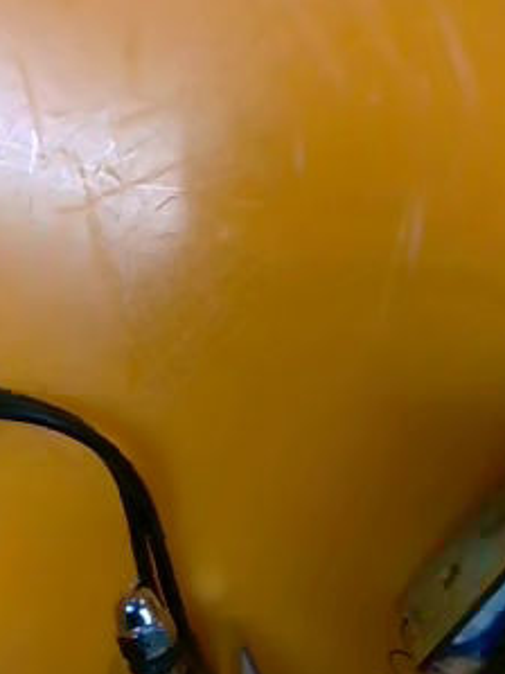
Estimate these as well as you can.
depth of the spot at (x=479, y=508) 0.099 m
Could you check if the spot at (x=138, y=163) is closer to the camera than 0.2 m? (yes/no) Yes
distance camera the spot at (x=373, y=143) 0.096 m
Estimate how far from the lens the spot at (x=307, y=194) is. 0.096 m
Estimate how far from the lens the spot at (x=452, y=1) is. 0.095 m
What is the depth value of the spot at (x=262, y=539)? 0.099 m
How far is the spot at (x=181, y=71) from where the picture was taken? 0.094 m
